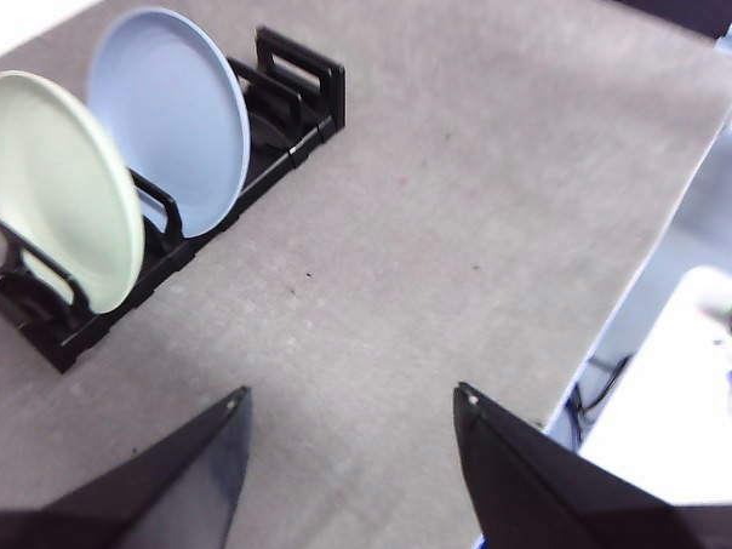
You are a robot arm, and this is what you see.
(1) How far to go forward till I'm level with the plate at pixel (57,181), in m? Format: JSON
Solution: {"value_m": 0.363}
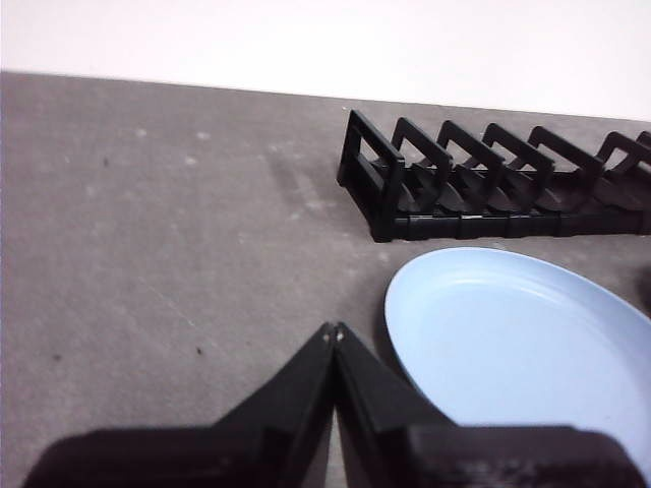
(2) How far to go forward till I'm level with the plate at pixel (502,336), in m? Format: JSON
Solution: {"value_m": 0.174}
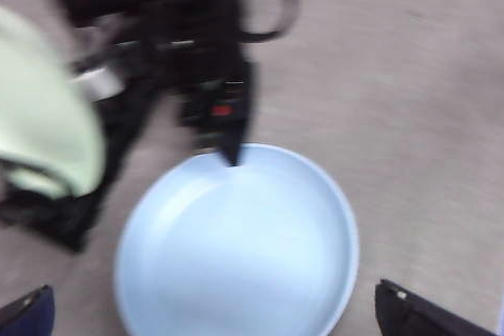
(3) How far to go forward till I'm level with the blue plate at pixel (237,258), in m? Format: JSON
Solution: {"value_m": 0.262}
